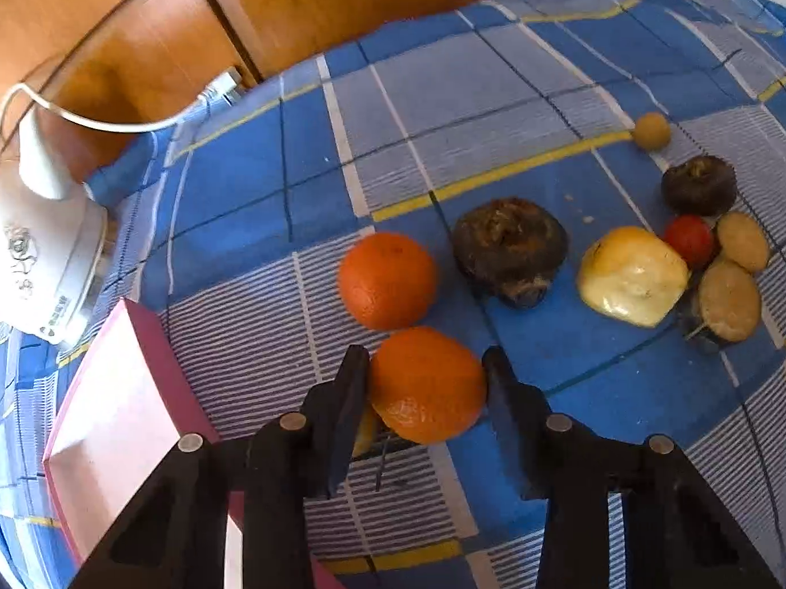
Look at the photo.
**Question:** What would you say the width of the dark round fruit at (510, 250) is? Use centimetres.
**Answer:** 4.8 centimetres

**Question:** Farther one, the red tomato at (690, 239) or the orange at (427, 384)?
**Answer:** The red tomato

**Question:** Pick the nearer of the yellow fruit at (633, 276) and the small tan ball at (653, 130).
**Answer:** The yellow fruit

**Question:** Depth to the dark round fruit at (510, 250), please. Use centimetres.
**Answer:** 13.3 centimetres

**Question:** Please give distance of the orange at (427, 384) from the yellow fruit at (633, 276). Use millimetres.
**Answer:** 88 millimetres

